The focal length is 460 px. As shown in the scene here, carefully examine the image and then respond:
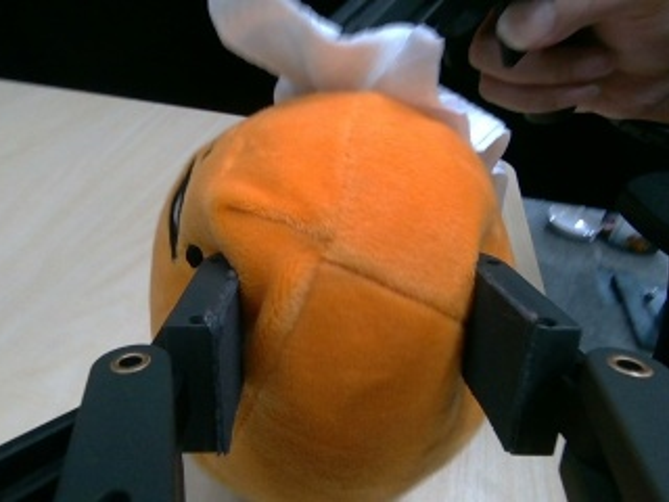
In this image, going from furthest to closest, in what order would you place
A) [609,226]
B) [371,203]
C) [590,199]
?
[609,226] → [590,199] → [371,203]

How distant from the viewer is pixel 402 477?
93mm

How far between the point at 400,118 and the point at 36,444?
0.273ft

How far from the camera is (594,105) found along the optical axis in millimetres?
215

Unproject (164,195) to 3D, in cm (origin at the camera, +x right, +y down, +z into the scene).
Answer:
(-12.7, -4.1, 33.1)

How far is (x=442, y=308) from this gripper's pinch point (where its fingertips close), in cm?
3.3

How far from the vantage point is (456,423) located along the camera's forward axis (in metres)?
0.099

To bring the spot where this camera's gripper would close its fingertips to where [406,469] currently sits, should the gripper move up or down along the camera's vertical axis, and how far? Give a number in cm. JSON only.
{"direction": "down", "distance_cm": 3.6}

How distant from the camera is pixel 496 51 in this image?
19.0 cm

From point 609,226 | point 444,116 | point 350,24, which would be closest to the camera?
point 444,116

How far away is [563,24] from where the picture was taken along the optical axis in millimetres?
156

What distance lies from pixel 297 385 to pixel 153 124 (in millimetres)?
412

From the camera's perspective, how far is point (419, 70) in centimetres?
10.3

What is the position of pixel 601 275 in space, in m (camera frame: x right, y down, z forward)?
(0.815, 0.074, 1.431)

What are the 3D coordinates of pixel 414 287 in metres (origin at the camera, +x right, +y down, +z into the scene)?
(0.015, 0.007, 0.084)

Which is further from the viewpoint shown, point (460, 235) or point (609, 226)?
point (609, 226)

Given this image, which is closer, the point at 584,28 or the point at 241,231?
the point at 241,231

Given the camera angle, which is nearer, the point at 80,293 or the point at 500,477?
the point at 500,477

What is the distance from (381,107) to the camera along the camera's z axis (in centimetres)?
9.3

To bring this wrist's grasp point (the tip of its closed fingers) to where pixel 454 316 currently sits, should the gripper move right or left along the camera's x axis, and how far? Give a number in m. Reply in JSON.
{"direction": "right", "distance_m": 0.020}

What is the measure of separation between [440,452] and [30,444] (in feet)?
0.250

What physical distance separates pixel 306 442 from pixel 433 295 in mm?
37

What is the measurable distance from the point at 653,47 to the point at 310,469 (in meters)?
0.201

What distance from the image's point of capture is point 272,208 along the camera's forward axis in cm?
8.3

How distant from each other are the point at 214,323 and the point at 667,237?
1.072 feet

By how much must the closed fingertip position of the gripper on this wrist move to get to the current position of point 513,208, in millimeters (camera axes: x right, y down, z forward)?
(138, -42, 255)

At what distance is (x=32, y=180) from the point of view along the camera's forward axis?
330 mm
